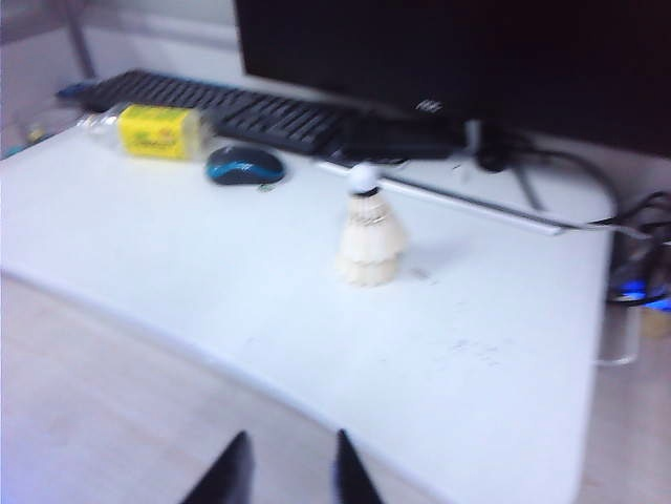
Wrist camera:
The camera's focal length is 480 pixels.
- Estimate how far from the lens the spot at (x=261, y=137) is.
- 25.3 in
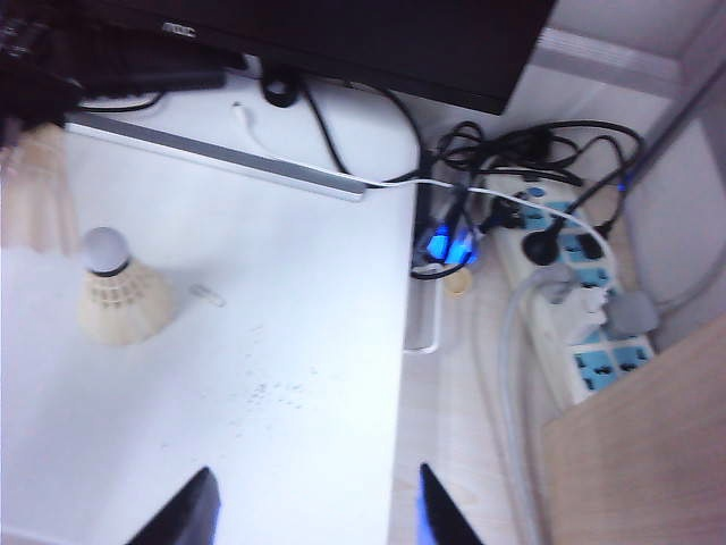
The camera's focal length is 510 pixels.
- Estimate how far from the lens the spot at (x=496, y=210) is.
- 20.2 in
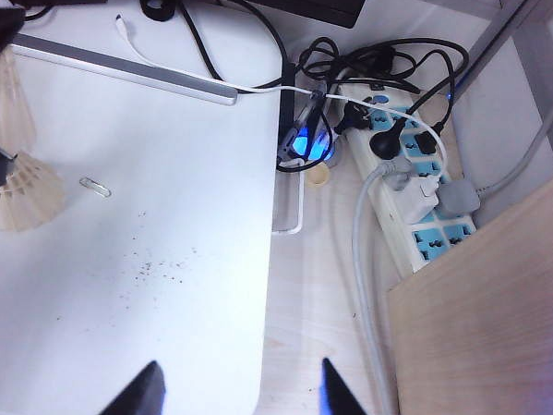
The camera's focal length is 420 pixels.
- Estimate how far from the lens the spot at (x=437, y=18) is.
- 20.2 in
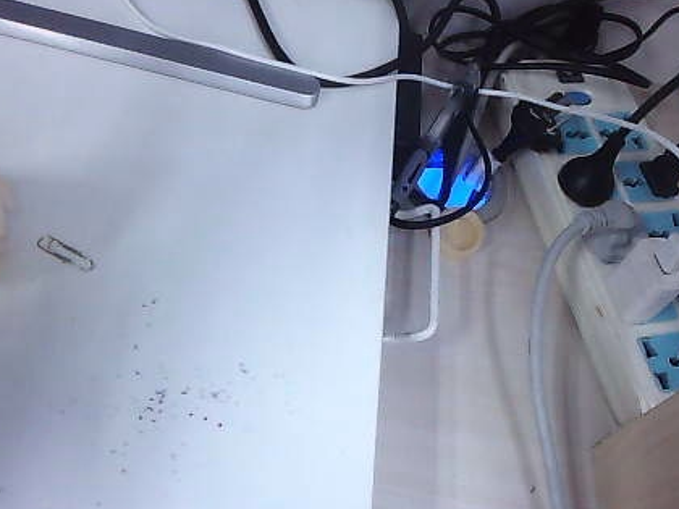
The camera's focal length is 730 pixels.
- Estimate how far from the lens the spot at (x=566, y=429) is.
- 16.3 in
